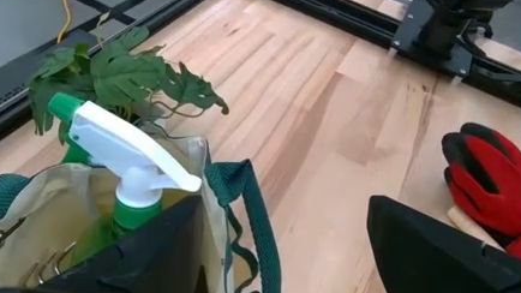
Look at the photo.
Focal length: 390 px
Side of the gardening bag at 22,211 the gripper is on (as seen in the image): right
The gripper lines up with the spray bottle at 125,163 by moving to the left.
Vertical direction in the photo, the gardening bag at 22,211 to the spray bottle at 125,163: up.
